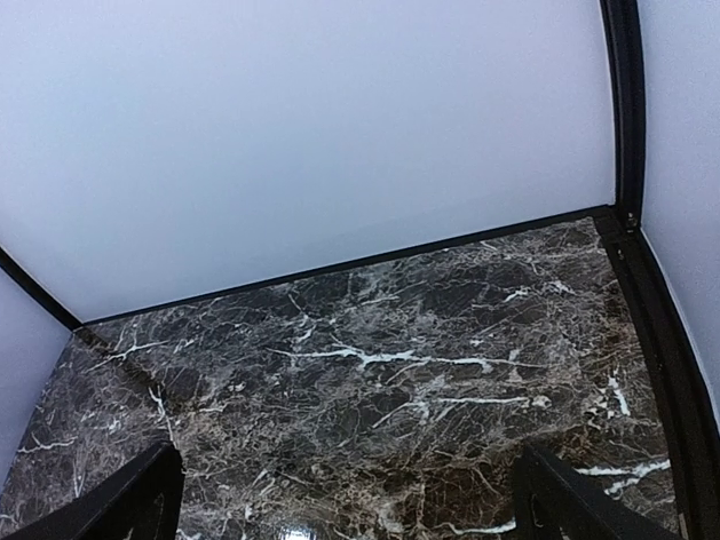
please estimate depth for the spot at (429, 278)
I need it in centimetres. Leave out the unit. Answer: 45.8
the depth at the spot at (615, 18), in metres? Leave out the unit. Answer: 0.265
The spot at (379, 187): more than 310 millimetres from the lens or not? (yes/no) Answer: Yes.
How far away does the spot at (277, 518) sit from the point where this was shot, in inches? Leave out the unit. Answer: 12.7
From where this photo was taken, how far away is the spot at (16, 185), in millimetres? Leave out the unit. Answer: 524
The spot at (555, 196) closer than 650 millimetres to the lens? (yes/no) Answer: Yes.
